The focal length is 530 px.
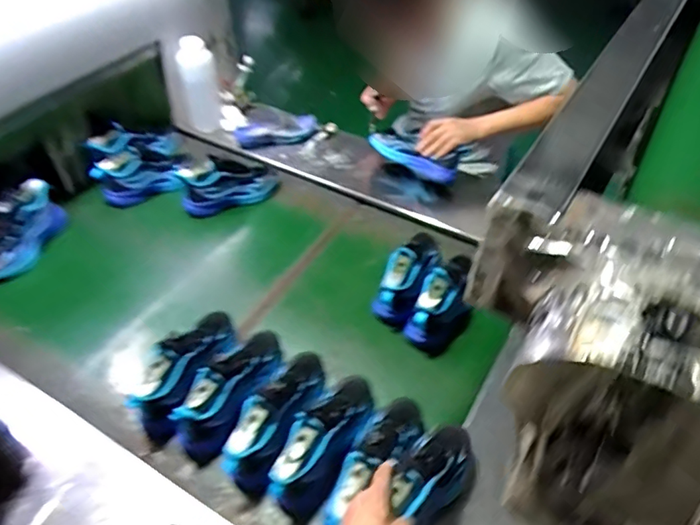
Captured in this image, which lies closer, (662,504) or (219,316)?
(662,504)

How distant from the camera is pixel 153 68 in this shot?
5.433 ft

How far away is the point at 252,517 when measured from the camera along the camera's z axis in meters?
0.85

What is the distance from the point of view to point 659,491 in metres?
0.30

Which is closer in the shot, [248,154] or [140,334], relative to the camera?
[140,334]

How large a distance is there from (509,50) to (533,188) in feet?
3.56

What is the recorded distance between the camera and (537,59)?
126.7 centimetres

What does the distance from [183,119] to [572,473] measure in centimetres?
164.2

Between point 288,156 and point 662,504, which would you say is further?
point 288,156

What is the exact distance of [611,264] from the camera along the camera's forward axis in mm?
299

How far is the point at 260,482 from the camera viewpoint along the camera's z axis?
2.892ft

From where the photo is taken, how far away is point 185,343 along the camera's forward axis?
3.232ft

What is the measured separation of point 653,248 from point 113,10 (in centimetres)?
138.3

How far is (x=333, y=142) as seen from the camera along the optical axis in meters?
1.60

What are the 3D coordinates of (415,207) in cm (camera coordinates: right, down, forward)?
(18.0, -14.9, 144.2)

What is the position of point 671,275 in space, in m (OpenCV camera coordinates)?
(0.174, 0.007, 0.287)

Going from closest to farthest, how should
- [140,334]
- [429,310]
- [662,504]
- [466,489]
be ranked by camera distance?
1. [662,504]
2. [466,489]
3. [429,310]
4. [140,334]

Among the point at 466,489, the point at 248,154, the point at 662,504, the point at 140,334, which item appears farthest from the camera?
the point at 248,154

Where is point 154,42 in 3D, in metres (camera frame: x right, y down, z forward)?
(-0.570, -0.641, 1.546)

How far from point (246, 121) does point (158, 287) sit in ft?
2.14

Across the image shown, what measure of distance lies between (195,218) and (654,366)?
132.3 centimetres

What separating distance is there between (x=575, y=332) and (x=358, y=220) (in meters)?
1.09

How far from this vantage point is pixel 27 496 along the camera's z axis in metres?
0.83
